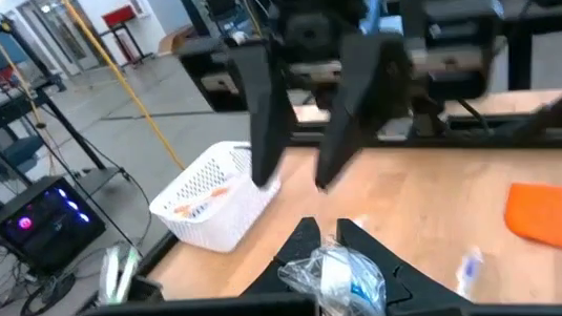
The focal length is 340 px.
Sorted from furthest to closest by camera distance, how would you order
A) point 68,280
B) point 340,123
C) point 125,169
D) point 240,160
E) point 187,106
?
point 187,106, point 125,169, point 68,280, point 240,160, point 340,123

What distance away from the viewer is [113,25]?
613.9 cm

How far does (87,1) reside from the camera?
5.99 m

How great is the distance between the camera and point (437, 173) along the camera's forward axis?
51.0 centimetres

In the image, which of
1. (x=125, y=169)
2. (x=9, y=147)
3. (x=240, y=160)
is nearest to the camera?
(x=240, y=160)

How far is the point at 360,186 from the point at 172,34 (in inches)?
251.50

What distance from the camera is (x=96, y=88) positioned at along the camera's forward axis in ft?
19.02

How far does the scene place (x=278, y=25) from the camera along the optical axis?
0.679 ft

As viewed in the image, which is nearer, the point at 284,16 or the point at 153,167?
the point at 284,16

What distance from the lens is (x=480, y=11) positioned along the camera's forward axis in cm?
15.2

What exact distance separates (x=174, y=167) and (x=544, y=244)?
2787 millimetres

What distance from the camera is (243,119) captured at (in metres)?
3.16

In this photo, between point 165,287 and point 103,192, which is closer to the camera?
point 165,287

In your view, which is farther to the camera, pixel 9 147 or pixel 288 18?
pixel 9 147

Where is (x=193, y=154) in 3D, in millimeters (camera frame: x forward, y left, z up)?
(2925, 736, 25)

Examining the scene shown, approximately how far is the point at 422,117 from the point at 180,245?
0.47 metres

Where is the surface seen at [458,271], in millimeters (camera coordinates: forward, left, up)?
(369, -201, -128)

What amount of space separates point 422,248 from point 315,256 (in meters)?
0.39

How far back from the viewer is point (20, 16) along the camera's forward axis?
5.75 meters

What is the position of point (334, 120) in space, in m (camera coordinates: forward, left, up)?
(0.164, -0.026, 0.018)

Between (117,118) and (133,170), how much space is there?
6.235 ft

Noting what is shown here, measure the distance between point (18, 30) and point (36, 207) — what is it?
1132mm

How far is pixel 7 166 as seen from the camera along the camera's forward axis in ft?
8.39
